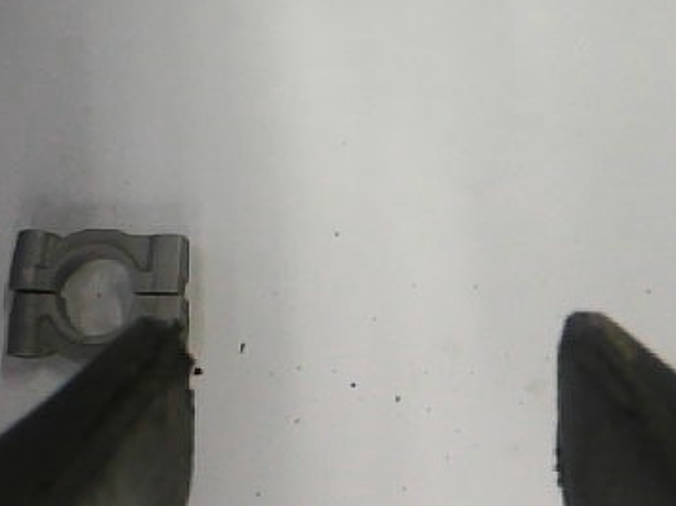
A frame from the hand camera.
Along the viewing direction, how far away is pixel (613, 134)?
Approximately 31.0 cm
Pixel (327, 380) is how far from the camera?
Approximately 29.6 cm
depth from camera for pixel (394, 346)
Approximately 29.7 cm
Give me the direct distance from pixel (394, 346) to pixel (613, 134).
Approximately 10.3 cm
